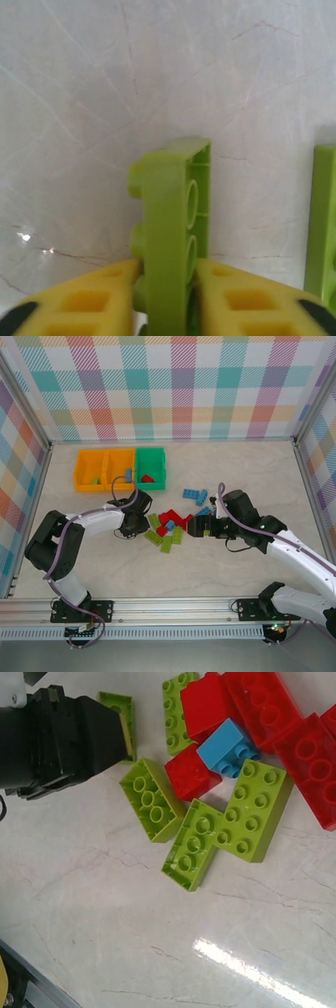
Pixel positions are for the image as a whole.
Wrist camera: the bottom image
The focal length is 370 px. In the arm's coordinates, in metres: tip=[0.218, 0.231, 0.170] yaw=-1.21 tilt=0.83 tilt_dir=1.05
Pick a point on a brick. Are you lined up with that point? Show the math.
Brick: at (125, 703)
Where the gripper would land, going straight down: (333, 916)
Error right in the picture ~ -0.166 m
Error up in the picture ~ 0.186 m
Picture right, in the arm's axes = (cos(yaw), sin(yaw)) = (cos(-1.21), sin(-1.21)) = (0.353, -0.936)
Picture up, in the arm's axes = (-sin(yaw), cos(yaw)) = (0.936, 0.353)
Move = error right * picture right + error up * picture up = -0.166 * (0.353, -0.936) + 0.186 * (0.936, 0.353) = (0.115, 0.221) m
Target = tip + move = (0.218, 0.231) + (0.115, 0.221) = (0.333, 0.452) m
Distance to move = sqrt(0.115**2 + 0.221**2) = 0.249 m
Lined up (within 0.02 m)? 0.249 >= 0.02, so no
